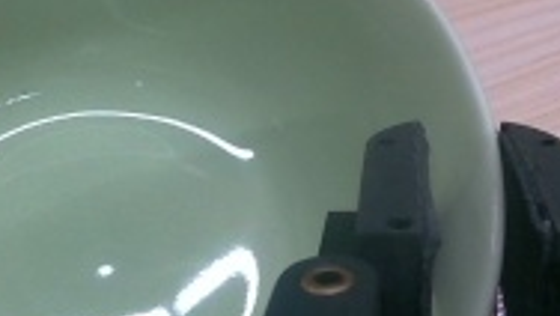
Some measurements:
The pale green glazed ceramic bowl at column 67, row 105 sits 16.5 cm from the camera.
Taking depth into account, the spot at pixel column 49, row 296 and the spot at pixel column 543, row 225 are 10.2 cm apart.
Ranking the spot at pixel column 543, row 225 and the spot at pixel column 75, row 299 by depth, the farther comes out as the spot at pixel column 75, row 299.
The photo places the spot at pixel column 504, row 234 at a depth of 8.6 cm.
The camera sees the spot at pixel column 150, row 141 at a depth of 16.8 cm.
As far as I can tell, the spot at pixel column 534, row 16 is 22.6 cm from the camera.
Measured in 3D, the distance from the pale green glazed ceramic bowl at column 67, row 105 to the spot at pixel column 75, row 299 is 4.9 cm.
